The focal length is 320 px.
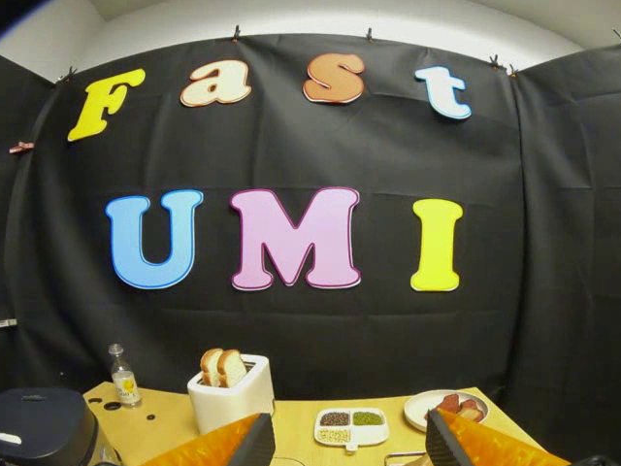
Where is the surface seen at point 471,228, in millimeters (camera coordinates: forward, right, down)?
(934, 526, -31)

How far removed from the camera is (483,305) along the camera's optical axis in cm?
90.4

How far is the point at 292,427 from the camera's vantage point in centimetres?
56.6

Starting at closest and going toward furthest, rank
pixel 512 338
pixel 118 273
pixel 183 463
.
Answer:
pixel 183 463, pixel 118 273, pixel 512 338

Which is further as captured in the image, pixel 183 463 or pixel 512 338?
pixel 512 338

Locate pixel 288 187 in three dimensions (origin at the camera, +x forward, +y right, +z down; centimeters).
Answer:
(87.9, -6.4, -14.7)

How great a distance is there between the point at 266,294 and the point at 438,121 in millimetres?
890

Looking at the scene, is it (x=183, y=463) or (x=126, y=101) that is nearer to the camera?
(x=183, y=463)

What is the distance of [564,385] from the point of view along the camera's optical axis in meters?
0.66

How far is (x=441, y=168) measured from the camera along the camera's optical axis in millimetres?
962

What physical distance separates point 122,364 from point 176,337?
202mm

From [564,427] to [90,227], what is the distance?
1.74m

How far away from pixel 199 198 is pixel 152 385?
2.135 ft

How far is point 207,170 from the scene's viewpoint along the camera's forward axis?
0.86 m

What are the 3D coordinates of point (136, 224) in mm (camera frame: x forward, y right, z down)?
(819, -516, -47)

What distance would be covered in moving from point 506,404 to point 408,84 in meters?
1.44

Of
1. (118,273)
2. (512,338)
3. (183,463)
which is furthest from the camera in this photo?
(512,338)

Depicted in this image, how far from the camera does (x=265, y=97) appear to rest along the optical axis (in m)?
0.90

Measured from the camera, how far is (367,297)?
0.86 metres

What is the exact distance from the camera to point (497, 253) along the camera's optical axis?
0.94 metres

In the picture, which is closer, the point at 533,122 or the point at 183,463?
the point at 183,463

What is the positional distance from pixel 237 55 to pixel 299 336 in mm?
1090

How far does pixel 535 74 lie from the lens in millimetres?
966
